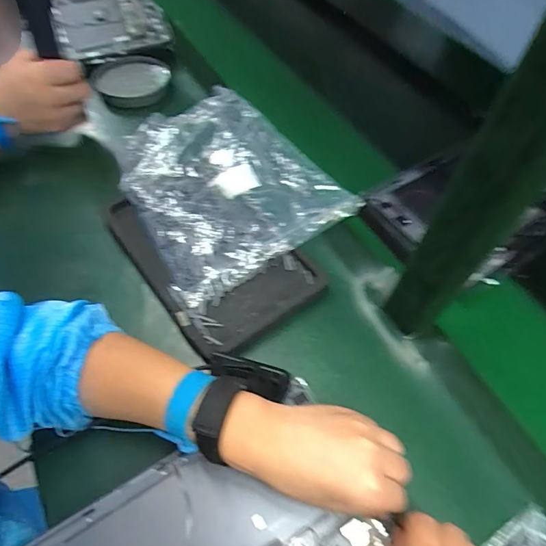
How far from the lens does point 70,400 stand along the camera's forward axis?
30.6cm

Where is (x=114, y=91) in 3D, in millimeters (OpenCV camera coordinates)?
(-234, -268, 592)

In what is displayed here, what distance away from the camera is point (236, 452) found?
0.261 metres

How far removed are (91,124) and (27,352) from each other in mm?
418

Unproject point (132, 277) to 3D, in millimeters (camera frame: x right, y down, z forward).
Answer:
(-159, 5, 443)

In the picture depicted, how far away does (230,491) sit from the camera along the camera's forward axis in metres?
0.312

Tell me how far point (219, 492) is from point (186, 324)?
0.153 m

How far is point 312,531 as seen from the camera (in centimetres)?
29.2

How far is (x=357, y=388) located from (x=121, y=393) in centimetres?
21.3

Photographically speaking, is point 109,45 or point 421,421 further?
point 109,45

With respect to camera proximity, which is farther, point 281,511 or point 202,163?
point 202,163

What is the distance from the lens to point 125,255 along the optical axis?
1.493 ft

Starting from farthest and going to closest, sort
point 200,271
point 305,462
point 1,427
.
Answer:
point 200,271
point 1,427
point 305,462

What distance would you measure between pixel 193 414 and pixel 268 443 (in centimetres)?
5.6

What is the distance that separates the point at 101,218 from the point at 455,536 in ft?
1.520

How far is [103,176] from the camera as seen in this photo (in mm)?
500

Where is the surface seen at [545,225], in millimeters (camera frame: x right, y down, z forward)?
(336, -58, 482)

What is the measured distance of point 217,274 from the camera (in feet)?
1.362

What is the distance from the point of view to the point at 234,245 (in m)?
0.434

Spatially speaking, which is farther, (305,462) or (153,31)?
(153,31)

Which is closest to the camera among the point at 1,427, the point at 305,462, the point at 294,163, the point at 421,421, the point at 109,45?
the point at 305,462

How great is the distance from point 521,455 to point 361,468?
20.0 centimetres

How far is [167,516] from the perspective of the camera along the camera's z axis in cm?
29.7
